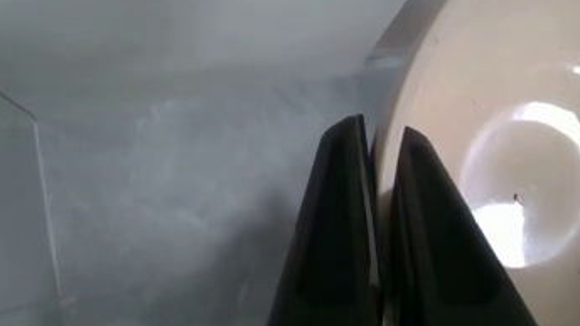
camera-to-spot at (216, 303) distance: 0.790 metres
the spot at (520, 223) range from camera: 0.158 metres
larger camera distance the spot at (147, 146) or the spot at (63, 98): the spot at (147, 146)
